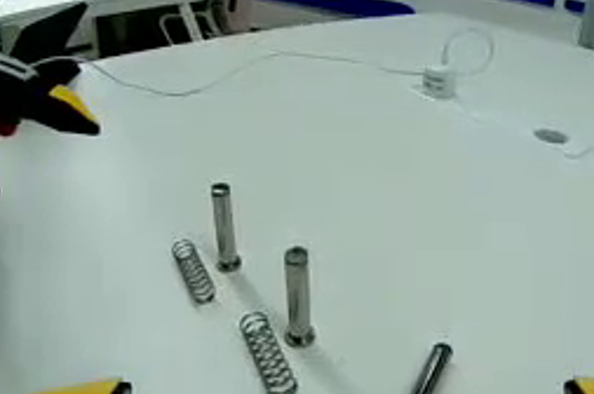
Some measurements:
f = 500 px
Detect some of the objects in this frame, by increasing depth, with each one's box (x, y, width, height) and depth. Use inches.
1. metal pin: [284, 246, 31, 101], 9.8 in
2. metal spring: [171, 239, 45, 66], 11.1 in
3. metal pin: [211, 183, 31, 89], 12.1 in

